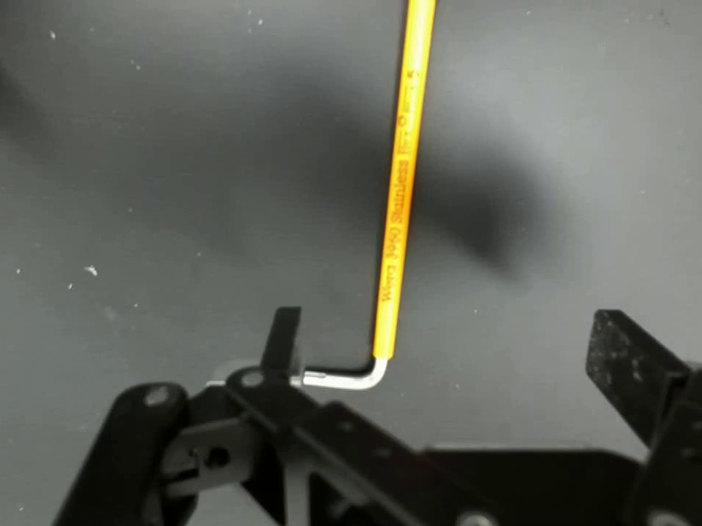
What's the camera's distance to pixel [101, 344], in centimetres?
Somewhere near 21.7 centimetres.
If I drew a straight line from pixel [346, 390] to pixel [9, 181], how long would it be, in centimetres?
Estimated: 15.0 centimetres.
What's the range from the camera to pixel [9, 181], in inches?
Roughly 7.5 inches from the viewpoint.
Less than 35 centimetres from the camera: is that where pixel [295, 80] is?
Yep
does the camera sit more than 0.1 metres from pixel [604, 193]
Yep
